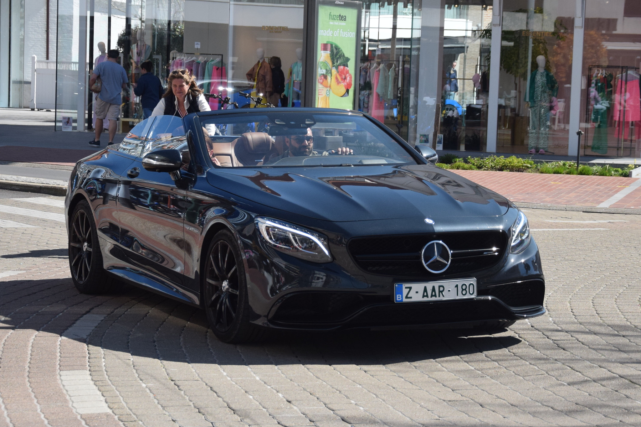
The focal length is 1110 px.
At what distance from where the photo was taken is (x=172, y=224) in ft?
23.4

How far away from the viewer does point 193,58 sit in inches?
1021

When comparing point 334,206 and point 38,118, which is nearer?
point 334,206

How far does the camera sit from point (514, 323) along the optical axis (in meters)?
7.21

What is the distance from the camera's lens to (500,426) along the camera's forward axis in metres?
4.91

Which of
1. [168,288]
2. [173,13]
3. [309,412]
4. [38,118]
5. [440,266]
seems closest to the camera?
[309,412]

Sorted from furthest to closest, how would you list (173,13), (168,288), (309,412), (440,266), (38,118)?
(38,118) > (173,13) > (168,288) > (440,266) > (309,412)

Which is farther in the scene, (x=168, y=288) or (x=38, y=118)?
(x=38, y=118)

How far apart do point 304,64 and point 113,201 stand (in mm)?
9674

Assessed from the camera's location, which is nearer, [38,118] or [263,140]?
[263,140]

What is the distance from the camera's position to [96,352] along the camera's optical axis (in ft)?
20.9

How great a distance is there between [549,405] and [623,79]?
725 inches

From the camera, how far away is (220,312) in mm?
6605

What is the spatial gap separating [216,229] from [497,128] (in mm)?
17546

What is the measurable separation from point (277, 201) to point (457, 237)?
103 cm

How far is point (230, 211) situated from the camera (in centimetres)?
643

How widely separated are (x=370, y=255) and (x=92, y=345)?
5.89 feet

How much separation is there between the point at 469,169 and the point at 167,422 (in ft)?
49.0

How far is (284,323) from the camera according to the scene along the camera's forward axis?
20.0ft

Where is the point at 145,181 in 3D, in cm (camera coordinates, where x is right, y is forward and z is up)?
(-120, 758, 22)

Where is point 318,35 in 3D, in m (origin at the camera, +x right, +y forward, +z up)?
(-0.03, 17.25, 2.79)

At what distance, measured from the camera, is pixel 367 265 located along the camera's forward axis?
600 centimetres

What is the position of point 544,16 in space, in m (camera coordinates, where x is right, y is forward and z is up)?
(4.69, 23.09, 4.13)
